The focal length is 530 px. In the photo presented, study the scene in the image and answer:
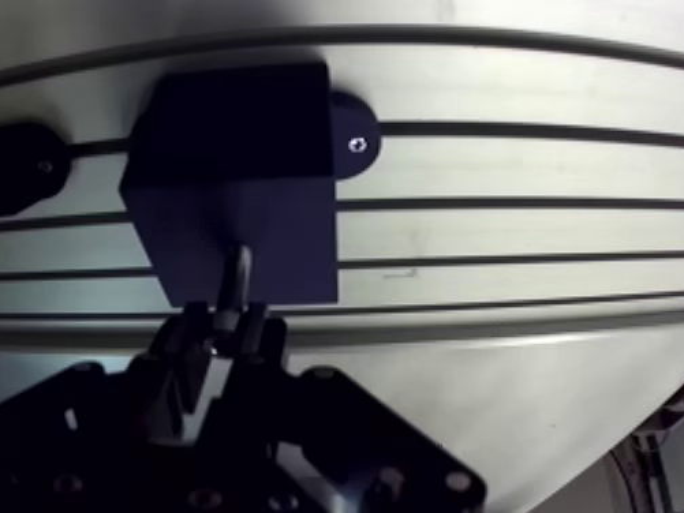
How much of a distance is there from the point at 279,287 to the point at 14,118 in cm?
16.0

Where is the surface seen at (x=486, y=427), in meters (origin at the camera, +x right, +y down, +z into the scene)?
(0.150, 0.176, 0.505)

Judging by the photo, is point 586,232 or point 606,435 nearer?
point 586,232

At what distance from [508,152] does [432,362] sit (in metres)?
0.20

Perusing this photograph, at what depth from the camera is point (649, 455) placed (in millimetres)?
2090

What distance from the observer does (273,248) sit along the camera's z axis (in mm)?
192

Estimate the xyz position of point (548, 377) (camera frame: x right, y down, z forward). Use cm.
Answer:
(18.2, 10.5, 42.7)

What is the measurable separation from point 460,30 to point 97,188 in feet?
0.65

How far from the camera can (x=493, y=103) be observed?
0.747 ft

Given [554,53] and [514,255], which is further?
[514,255]

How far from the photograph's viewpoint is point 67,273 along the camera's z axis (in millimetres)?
315

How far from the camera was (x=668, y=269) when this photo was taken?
0.33m

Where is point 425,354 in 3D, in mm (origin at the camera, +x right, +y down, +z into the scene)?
(62, 73, 384)

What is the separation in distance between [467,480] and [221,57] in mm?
187

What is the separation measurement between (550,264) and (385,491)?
10.48 inches

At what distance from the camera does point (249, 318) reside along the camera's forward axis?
0.527 feet

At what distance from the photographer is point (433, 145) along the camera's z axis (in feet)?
0.81

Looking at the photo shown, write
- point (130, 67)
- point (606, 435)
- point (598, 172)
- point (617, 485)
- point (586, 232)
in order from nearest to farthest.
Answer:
point (130, 67) < point (598, 172) < point (586, 232) < point (606, 435) < point (617, 485)

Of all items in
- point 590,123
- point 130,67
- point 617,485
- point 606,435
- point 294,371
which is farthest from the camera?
point 617,485

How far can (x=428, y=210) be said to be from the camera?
282mm

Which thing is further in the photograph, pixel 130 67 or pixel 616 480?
pixel 616 480

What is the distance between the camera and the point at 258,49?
0.670 ft

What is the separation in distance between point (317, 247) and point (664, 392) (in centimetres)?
48.4
